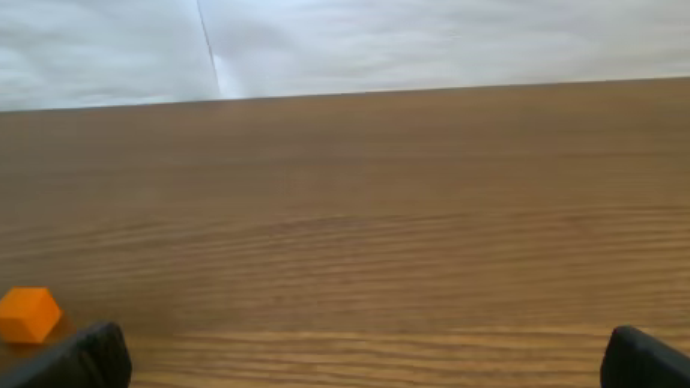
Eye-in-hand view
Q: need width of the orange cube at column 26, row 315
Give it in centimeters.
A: 4.2
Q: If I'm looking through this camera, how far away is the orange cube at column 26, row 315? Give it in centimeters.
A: 32.2
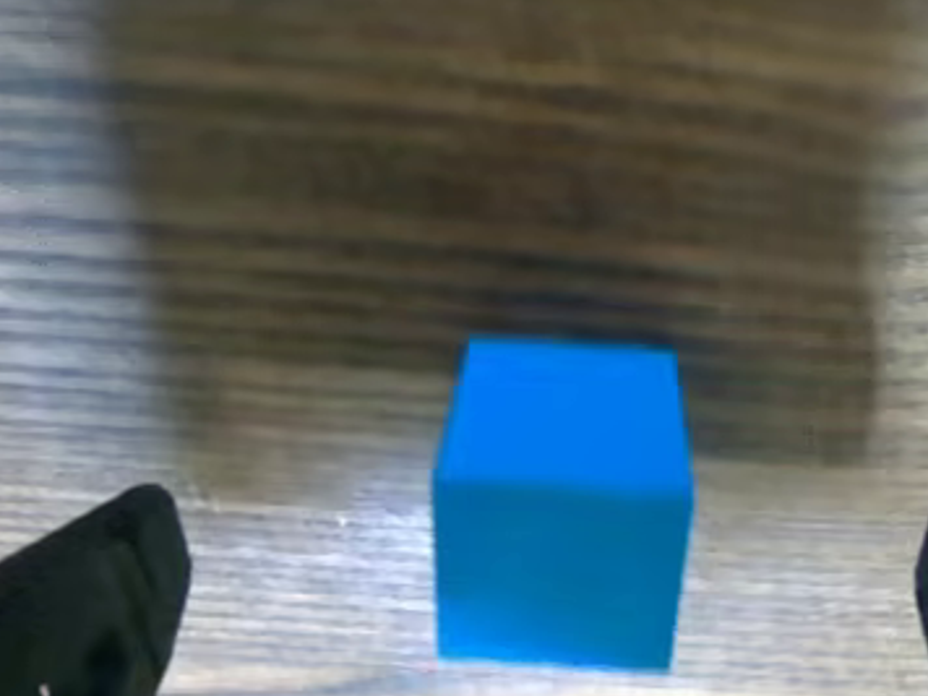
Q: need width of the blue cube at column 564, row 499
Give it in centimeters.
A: 2.6
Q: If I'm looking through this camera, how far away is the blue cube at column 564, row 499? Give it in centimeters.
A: 8.4
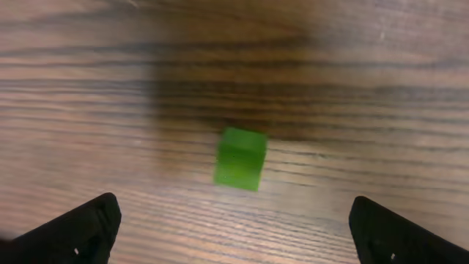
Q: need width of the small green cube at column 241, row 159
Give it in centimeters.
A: 2.6
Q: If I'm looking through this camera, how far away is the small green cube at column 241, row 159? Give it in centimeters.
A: 12.9
